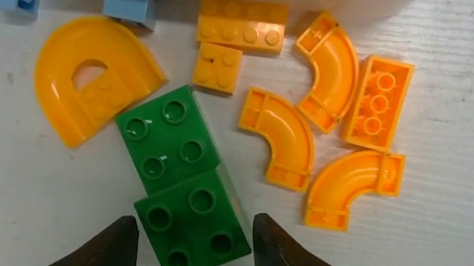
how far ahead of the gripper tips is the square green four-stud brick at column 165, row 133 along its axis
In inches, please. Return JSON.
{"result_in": 1.2}
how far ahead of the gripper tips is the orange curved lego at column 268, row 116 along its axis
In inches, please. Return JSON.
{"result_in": 1.4}
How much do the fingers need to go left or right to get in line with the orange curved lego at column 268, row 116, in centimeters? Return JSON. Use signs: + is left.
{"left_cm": -2.7}
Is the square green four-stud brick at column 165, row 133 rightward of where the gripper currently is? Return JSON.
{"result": false}
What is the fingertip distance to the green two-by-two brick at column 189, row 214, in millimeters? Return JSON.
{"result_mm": 4}
